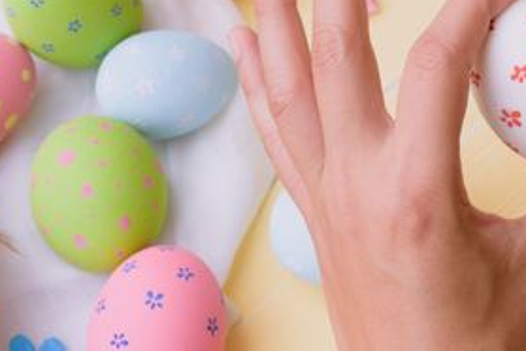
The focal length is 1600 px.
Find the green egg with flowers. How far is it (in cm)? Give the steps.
Position in the image: (97, 193)
Opposite edges: (85, 116), (112, 268)
Apparent span = √((112 - 85)² + (268 - 116)²) = 154 px
True span ≈ 5.5 cm
Depth = focal length · true span / apparent span = 1600 · 5.5 / 154 = 57.1 cm
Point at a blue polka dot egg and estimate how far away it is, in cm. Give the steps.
Position in the image: (166, 82)
Opposite edges: (97, 87), (236, 78)
Apparent span = √((236 - 97)² + (87 - 78)²) = 139 px
True span ≈ 5.2 cm
Depth = focal length · true span / apparent span = 1600 · 5.2 / 139 = 59.9 cm
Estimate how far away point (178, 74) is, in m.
0.592
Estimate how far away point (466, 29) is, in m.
0.496
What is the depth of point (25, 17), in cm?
59.8
